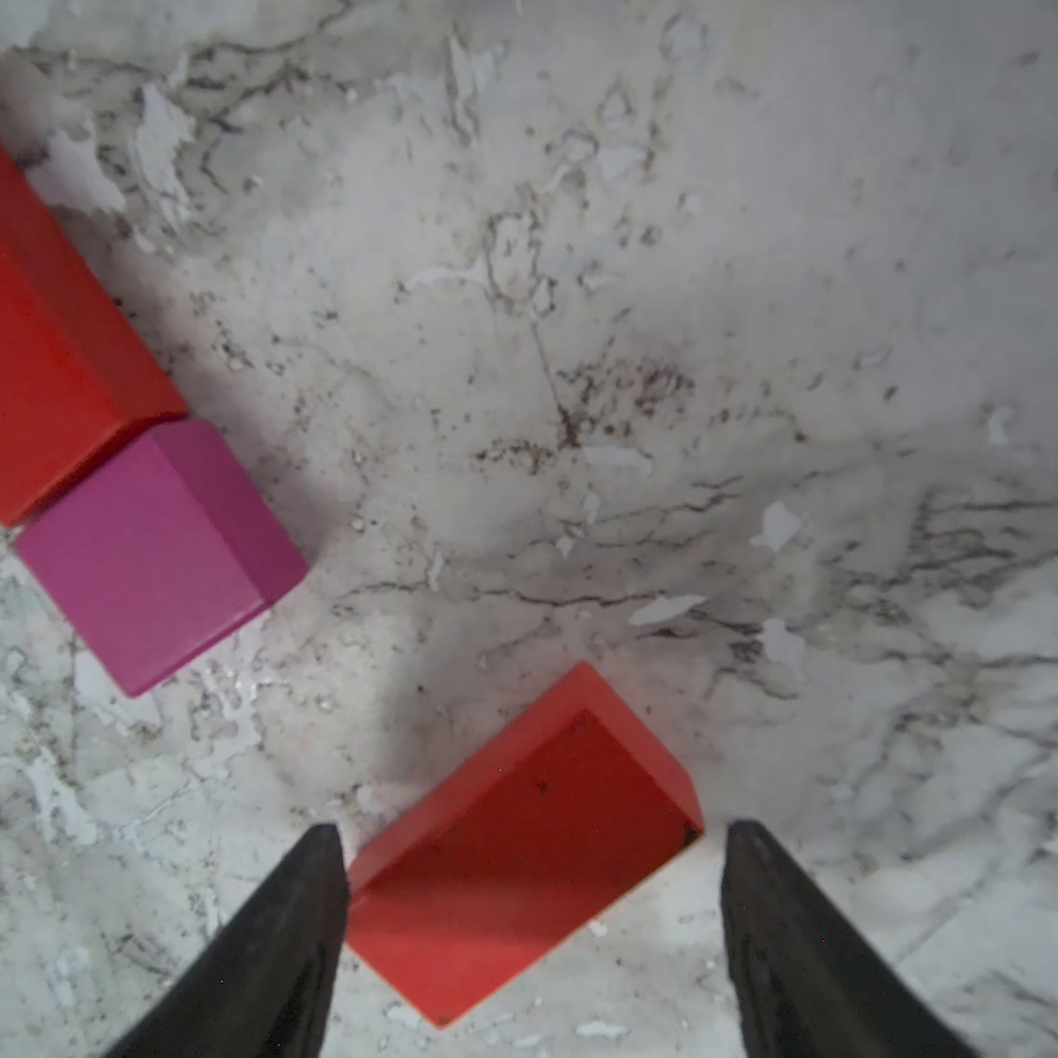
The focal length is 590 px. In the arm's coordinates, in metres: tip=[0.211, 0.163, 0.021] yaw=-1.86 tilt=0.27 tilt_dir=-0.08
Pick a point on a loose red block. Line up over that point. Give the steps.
Loose red block: at (493, 917)
Where the gripper would land: (522, 856)
Error right in the image ≈ -0.005 m
Error up in the image ≈ -0.012 m
Image right, in the arm's axes = (cos(yaw), sin(yaw)) = (cos(-1.86), sin(-1.86)) = (-0.285, -0.958)
Image up, in the arm's axes = (-sin(yaw), cos(yaw)) = (0.958, -0.285)
Move = error right × image right + error up × image up = -0.005 × (-0.285, -0.958) + (-0.012) × (0.958, -0.285) = (-0.010, 0.008) m
Target = tip + move = (0.211, 0.163) + (-0.010, 0.008) = (0.201, 0.171) m
Distance to move = √((-0.010)² + 0.008²) = 0.013 m
Lined up before moving (within 0.02 m)? 0.013 < 0.02, so yes
